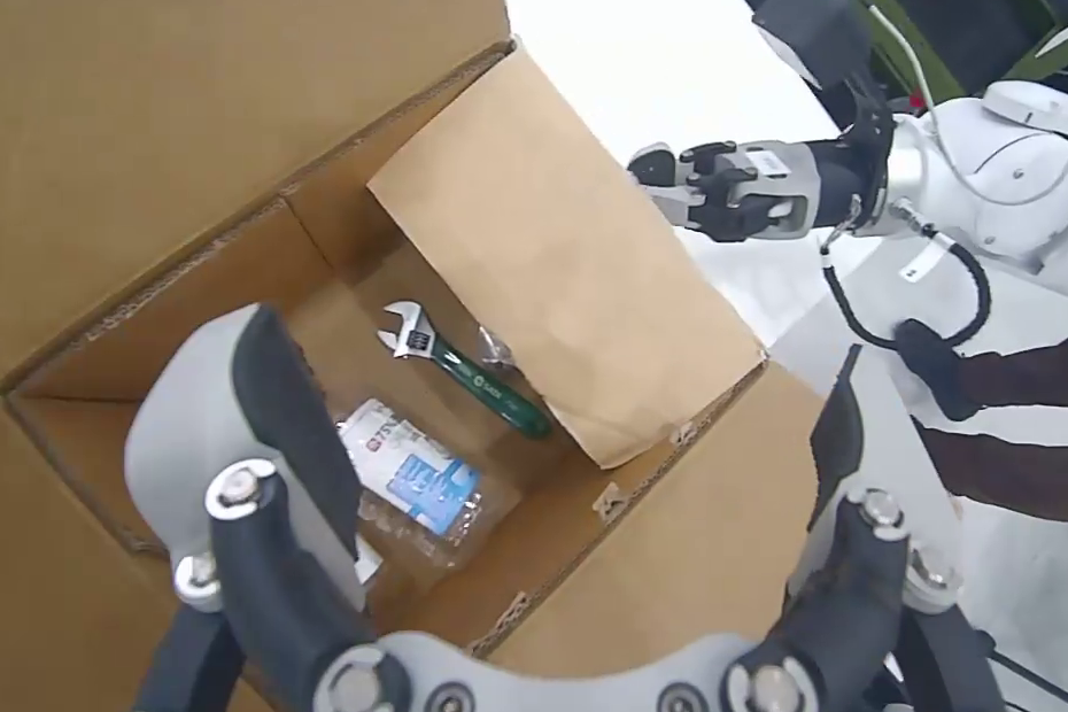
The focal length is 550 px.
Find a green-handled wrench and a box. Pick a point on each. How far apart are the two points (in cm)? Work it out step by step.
Green-handled wrench: pixel (416, 337), depth ≈ 42.1 cm
Box: pixel (146, 126), depth ≈ 20.3 cm
Offset in the image plane ≈ 9.7 cm
Depth offset = 42.1 − 20.3 = 21.8 cm
Total distance = √(offset in the image plane² + depth offset²) = √(9.7² + 21.8²) = 23.9 cm
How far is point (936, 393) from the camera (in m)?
1.244
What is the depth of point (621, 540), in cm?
25.5
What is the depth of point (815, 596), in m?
0.071
